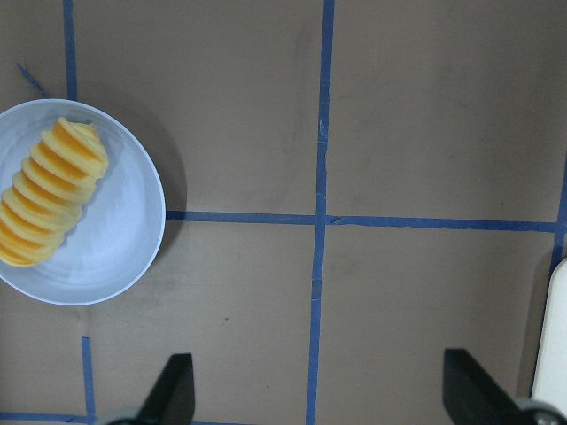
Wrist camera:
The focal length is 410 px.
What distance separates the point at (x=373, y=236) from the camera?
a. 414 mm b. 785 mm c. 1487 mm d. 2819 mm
a
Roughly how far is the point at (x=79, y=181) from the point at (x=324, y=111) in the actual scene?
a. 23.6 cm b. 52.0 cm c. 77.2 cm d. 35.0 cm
a
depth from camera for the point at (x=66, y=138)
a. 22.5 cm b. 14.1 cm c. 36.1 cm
c
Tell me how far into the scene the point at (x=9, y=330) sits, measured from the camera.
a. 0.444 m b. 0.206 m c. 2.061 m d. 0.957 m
a
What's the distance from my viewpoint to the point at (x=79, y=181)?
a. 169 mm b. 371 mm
b
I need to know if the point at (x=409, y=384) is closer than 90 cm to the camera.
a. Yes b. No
a
